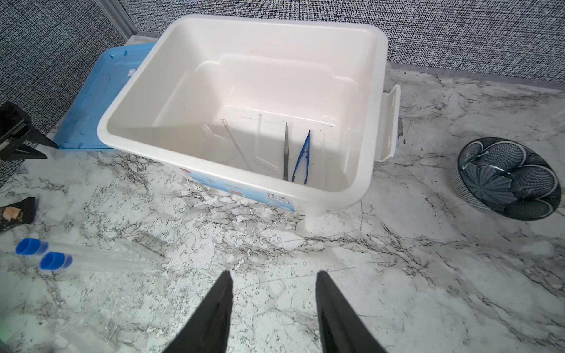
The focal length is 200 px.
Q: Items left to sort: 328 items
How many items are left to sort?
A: 328 items
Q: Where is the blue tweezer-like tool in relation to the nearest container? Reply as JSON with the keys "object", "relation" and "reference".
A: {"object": "blue tweezer-like tool", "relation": "in", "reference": "white plastic container"}
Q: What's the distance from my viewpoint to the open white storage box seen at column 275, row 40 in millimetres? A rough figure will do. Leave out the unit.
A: 305
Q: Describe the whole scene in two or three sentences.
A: A large white plastic container with a few thin tools inside sits on a marble-patterned surface. Clear tubes with blue caps lie on the left, and a dark mesh cup stands on the right. A blue lid-like piece is behind the container, and a grey woven-looking surface runs along the back.
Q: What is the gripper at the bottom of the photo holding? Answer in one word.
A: Nothing
